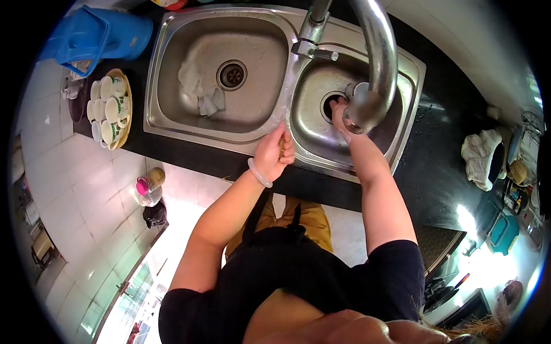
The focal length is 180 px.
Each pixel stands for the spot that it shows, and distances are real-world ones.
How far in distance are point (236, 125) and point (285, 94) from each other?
23.9cm

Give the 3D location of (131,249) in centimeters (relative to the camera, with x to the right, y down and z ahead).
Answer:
(-169.1, 83.9, 129.2)

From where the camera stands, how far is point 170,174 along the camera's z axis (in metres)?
1.447

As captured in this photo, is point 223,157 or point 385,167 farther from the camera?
point 223,157

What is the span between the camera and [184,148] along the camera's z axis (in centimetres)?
44.2

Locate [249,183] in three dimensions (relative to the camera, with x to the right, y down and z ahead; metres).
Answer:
(-0.062, 0.016, 0.334)

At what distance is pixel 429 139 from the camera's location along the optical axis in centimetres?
36.4

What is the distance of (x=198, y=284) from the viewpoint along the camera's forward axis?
0.205m

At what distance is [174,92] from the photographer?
48.5 cm

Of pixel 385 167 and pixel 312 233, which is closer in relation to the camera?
pixel 385 167

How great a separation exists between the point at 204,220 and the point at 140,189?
1.385 meters

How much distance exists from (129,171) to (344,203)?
1822mm

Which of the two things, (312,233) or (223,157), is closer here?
(223,157)

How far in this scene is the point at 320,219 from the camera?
23.21 inches

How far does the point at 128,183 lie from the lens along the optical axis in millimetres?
1216

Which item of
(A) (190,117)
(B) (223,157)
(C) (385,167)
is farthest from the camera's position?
(A) (190,117)

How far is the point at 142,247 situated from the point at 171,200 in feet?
2.680

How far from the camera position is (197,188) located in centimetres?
142.4

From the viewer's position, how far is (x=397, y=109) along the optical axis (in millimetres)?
400

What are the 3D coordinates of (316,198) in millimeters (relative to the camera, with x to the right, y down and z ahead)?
(95, 64, 472)

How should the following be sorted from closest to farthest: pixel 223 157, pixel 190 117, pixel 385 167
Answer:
pixel 385 167 → pixel 223 157 → pixel 190 117

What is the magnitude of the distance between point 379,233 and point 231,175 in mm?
377

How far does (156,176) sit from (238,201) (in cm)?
139.1
